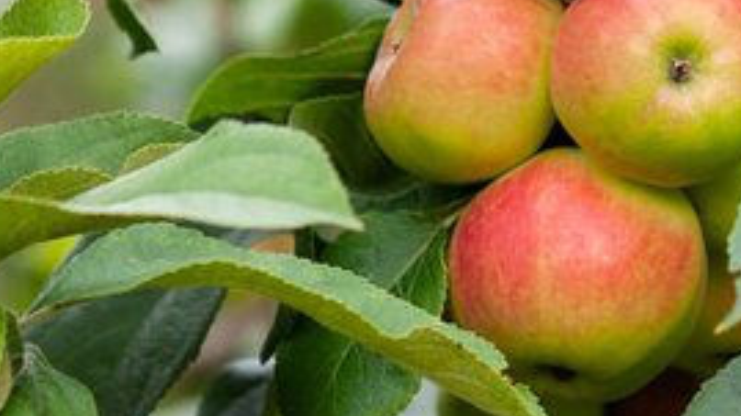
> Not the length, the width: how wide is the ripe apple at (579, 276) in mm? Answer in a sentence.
The real width of the ripe apple at (579, 276) is roughly 66 millimeters.
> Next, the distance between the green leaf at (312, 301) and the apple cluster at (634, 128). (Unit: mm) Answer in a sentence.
The direct distance between the green leaf at (312, 301) and the apple cluster at (634, 128) works out to 104 millimeters.
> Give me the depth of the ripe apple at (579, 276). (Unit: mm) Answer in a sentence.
The distance between the lens and the ripe apple at (579, 276) is 606 millimeters.
